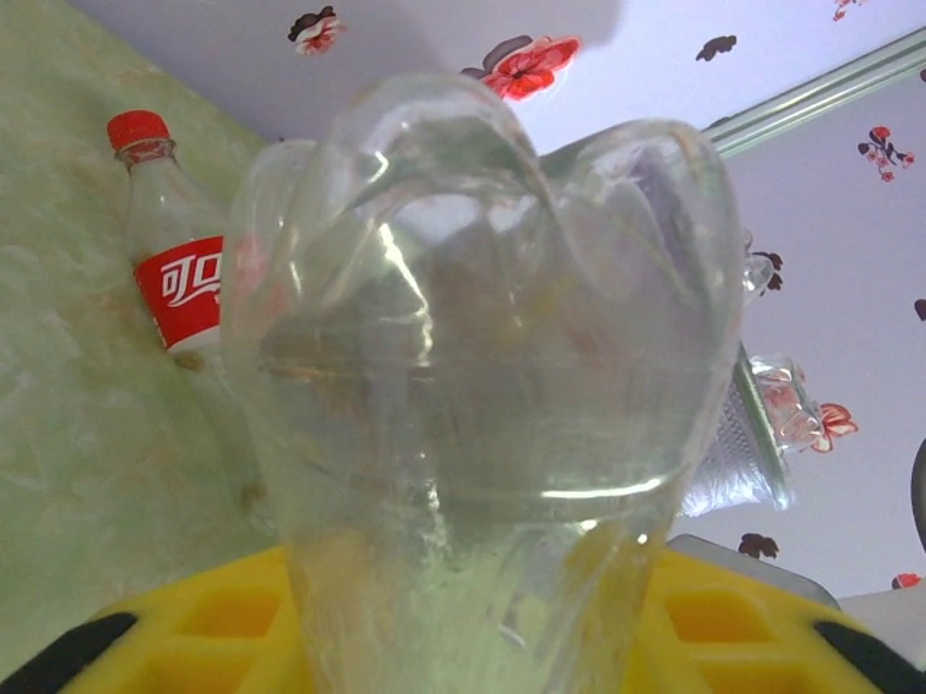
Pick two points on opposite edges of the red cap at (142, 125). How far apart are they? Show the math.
Real size ≈ 2.8 cm
Endpoints: (109, 134), (162, 120)
Size in pixels = √((162 - 109)² + (134 - 120)²) = 55 px
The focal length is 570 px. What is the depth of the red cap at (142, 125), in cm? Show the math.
Depth = focal length × real size / size in pixels = 570 × 2.8 / 55 = 29.0 cm
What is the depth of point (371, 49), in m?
0.472
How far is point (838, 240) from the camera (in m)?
0.685
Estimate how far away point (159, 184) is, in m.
0.311
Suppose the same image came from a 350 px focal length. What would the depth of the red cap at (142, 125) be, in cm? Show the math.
Depth = focal length × real size / size in pixels = 350 × 2.8 / 55 = 17.8 cm
